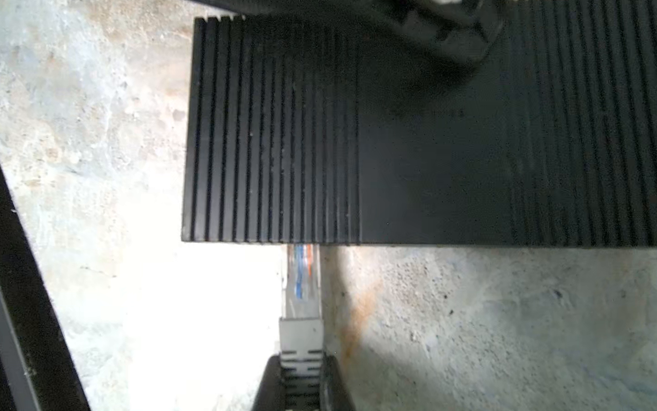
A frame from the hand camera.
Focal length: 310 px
Guess how far the spot at (x=5, y=261) is from the lens. In meters, please. -> 0.117
Can you tell if the black ribbed box seen at (x=444, y=138) is more than 0.05 m away from the camera? Write 1 for yes and 0 for no. -> 1
What distance is the spot at (x=523, y=215) from the camera at, in meters? -> 0.088
